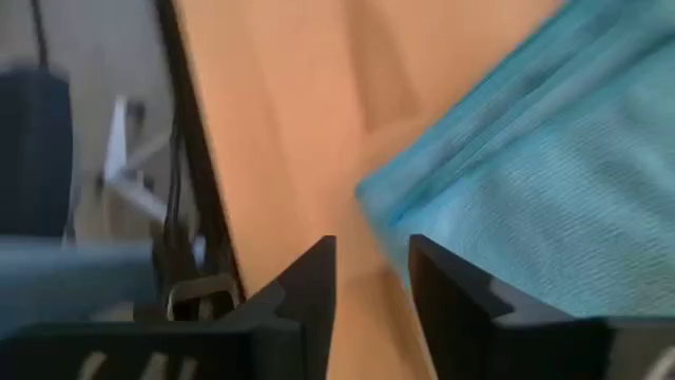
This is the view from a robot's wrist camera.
the blue towel at pixel (531, 183) lateral offset relative to the gripper = Right: 8 centimeters.
forward end effector travel left to the blue towel at pixel (531, 183) = 5 centimeters.
